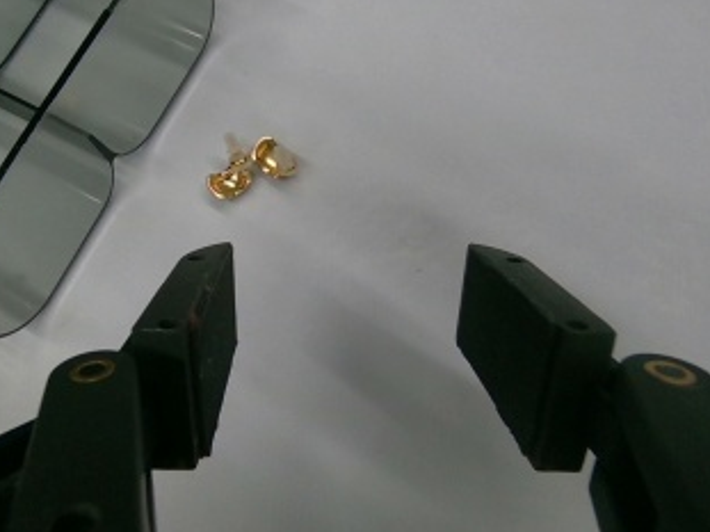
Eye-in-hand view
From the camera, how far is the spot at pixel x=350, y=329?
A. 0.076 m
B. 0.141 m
B
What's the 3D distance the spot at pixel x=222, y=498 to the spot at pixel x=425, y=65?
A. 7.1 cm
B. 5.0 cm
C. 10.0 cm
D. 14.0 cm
D
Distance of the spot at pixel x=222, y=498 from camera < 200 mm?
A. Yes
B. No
A
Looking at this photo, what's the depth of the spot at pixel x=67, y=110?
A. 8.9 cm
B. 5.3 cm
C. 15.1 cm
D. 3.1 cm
C
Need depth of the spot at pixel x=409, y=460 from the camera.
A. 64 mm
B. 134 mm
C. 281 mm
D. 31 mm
B
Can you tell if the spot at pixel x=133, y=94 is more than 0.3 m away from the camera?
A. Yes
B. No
B
